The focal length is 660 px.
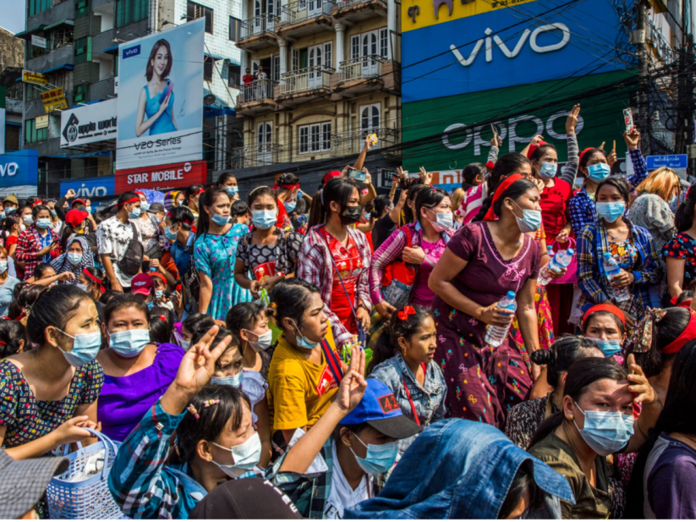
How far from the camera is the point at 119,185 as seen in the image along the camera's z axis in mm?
30035

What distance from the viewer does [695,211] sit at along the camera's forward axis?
15.6 ft

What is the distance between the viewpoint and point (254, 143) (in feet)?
89.1

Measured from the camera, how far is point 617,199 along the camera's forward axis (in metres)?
4.88

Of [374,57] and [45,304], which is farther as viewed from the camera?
[374,57]

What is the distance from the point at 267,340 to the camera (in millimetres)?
4295

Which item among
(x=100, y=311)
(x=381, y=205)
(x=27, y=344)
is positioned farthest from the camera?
(x=381, y=205)

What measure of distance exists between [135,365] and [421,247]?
2217 mm

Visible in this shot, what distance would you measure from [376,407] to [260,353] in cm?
188

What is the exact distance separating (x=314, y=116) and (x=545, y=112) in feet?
31.4

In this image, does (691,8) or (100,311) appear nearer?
(100,311)

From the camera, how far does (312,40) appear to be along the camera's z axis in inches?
1009

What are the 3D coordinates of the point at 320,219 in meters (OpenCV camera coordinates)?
(-0.19, -0.30, 4.71)

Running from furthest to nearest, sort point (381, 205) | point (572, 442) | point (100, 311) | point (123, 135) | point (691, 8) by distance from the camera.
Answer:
point (123, 135)
point (691, 8)
point (381, 205)
point (100, 311)
point (572, 442)

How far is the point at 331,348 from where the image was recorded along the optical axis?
3852 mm

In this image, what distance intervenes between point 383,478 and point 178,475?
106 cm

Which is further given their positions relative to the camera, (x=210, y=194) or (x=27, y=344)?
(x=210, y=194)

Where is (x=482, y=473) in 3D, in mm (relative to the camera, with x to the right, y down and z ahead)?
(364, 574, 1795)

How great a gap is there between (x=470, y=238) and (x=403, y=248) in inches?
37.2

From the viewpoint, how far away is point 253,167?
25444 millimetres

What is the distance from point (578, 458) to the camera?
8.96ft

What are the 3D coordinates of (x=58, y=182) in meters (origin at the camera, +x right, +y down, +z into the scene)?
(-15.83, -4.31, 35.83)

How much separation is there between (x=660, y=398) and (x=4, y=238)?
9.64 m
